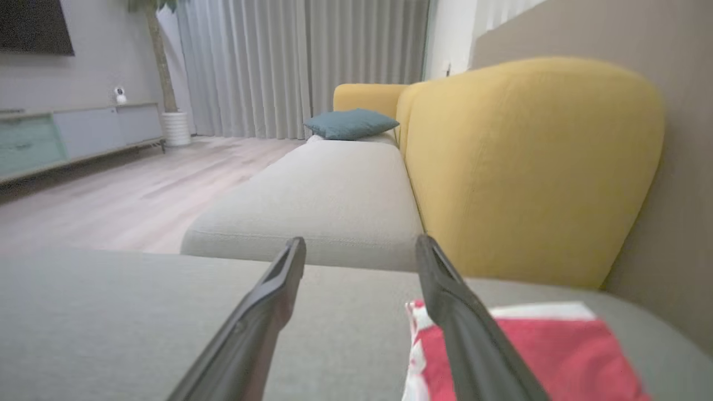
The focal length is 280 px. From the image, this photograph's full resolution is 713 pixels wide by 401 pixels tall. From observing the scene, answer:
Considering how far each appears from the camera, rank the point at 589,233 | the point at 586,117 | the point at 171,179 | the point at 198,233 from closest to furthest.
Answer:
the point at 586,117 → the point at 589,233 → the point at 198,233 → the point at 171,179

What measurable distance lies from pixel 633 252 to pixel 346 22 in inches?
142.09

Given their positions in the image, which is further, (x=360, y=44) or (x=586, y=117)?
(x=360, y=44)

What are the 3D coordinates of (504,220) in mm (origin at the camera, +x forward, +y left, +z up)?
(451, -243, 4)

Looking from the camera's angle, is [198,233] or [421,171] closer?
[198,233]

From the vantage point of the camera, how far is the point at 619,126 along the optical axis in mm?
376

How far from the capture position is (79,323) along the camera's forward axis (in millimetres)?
290

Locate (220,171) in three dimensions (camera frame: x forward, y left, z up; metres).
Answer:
(2.179, 1.092, 0.407)

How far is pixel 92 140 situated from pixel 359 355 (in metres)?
2.778

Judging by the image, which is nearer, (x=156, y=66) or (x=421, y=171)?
(x=421, y=171)

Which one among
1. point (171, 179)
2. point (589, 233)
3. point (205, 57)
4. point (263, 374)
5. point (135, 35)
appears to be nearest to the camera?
point (263, 374)

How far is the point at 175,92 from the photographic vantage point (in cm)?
323.1

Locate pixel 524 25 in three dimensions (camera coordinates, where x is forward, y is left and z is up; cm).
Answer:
(90.4, -56.9, 67.3)

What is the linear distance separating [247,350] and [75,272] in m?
0.506

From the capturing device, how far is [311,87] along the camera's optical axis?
3446 millimetres

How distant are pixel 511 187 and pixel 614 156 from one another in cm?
14.8

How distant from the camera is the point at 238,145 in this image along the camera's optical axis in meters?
3.204

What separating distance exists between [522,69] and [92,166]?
3137 mm

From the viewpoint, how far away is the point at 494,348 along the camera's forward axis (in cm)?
6.3

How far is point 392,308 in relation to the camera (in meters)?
0.328

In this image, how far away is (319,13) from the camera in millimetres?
3097

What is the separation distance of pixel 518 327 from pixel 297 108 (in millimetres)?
3784

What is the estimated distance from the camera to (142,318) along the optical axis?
0.988ft
